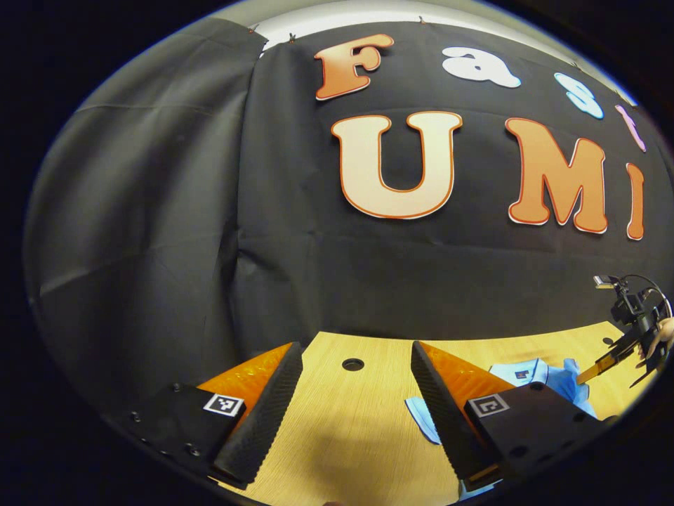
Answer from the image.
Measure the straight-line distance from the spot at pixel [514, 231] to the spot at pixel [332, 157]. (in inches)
Just about 21.0 in.
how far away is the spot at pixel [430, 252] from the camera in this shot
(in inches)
I'd say 20.6 in.
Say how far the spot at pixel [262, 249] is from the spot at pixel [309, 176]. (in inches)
About 10.6 in.
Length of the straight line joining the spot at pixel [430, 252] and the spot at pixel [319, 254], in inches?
I'd say 12.3 in.
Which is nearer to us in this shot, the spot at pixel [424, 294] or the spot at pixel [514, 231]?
Going with the spot at pixel [514, 231].
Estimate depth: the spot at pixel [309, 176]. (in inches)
24.3 in.
